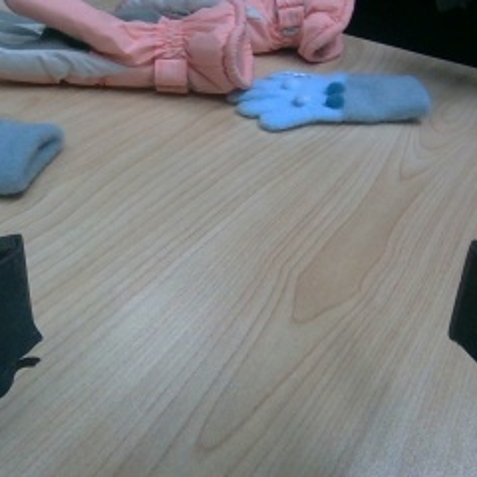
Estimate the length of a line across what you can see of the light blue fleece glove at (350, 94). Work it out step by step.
Physical size: about 12.8 cm
Endpoints: (237, 104), (424, 89)
Apparent size = sqrt((424 - 237)^2 + (104 - 89)^2) = 188 px
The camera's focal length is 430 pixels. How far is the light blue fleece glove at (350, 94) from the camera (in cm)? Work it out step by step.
Distance from the camera = focal length * physical size / apparent size = 430 * 12.8 / 188 = 29.3 cm
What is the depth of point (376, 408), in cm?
13.6
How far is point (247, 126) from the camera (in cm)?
27.6
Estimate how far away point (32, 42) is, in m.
0.284
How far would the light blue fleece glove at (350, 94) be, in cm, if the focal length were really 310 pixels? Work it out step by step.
Distance from the camera = focal length * physical size / apparent size = 310 * 12.8 / 188 = 21.1 cm
